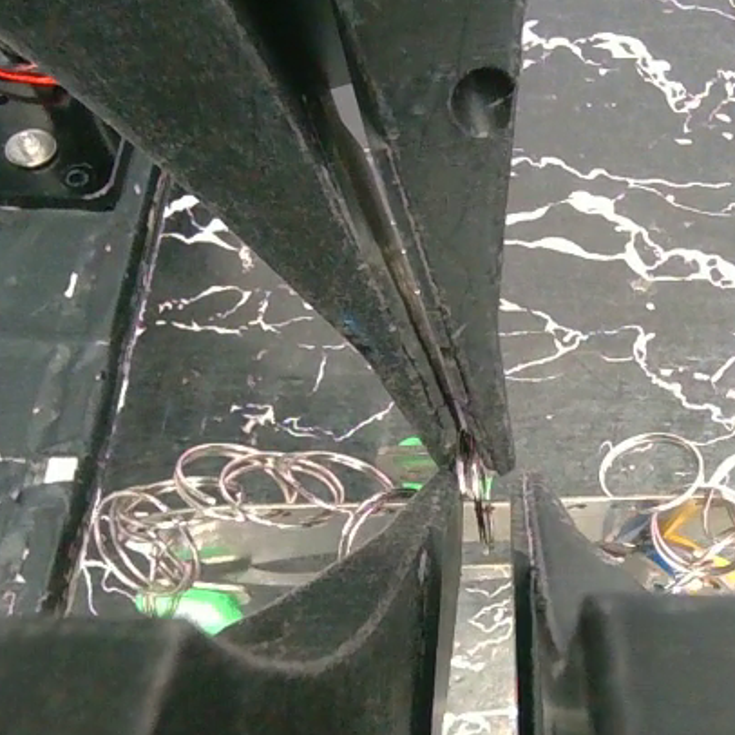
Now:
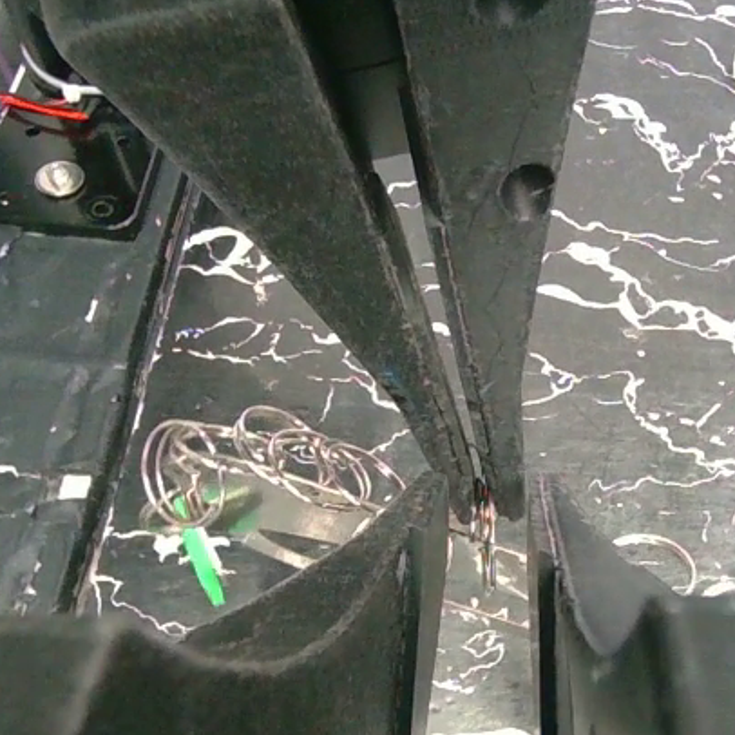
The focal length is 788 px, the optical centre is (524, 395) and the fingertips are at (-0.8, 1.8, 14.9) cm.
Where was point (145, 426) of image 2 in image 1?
[131, 403]
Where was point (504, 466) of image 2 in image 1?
[487, 416]
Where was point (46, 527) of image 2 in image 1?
[32, 512]
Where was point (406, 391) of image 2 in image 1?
[370, 340]
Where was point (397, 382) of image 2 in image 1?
[359, 331]
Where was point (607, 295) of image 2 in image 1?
[613, 247]
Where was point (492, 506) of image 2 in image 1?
[479, 459]
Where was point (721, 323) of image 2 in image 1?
out of view
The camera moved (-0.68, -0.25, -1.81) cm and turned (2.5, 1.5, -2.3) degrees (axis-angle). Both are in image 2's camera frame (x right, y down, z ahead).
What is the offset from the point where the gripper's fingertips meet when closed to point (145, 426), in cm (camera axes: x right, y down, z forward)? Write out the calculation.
Match in image 1: (131, 403)
Lens distortion: small
Without the rotation = (131, 403) rotated by (-2.5, -1.5, 2.3) degrees = (104, 421)
Disparity in x = 104 - 145 = -41 px
Pixels from centre = 104 - 524 = -420 px
Depth = (focal length × move right - pixels from centre × move ahead) / disparity = (788 × (-0.68) - (-420) × (-1.81)) / (-41) = (-535.84 - 760.2) / (-41) = -1296.04 / (-41) = 31.6 cm
Right of the camera ≈ -15.4 cm
Down from the camera ≈ 1.3 cm
From the fingertips = (right, down, depth) - fingertips = (-15.4, 1.3, 31.6) - (-0.8, 1.8, 14.9) = (-14.6, -0.5, 16.7) cm
Between the fingers? no
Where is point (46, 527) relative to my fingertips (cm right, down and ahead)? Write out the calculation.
Match in image 1: (32, 512)
Lens distortion: small
Without the rotation = (32, 512) rotated by (-2.5, -1.5, 2.3) degrees = (-6, 529)
Disparity in x = -6 - 46 = -52 px
Pixels from centre = -6 - 524 = -530 px
Depth = (focal length × move right - pixels from centre × move ahead) / disparity = (788 × (-0.68) - (-530) × (-1.81)) / (-52) = (-535.84 - 959.3) / (-52) = -1495.14 / (-52) = 28.8 cm
Right of the camera ≈ -17.7 cm
Down from the camera ≈ 4.9 cm
From the fingertips = (right, down, depth) - fingertips = (-17.7, 4.9, 28.8) - (-0.8, 1.8, 14.9) = (-16.9, 3.1, 13.9) cm
Between the fingers? no
